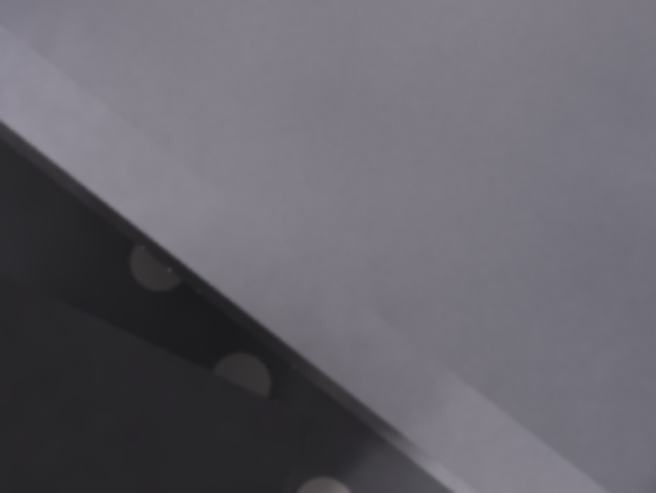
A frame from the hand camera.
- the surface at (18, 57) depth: 0.141m
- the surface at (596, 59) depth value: 0.163m
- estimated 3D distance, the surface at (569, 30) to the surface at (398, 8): 0.019m
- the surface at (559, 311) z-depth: 0.158m
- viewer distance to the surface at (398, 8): 0.161m
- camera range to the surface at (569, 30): 0.163m
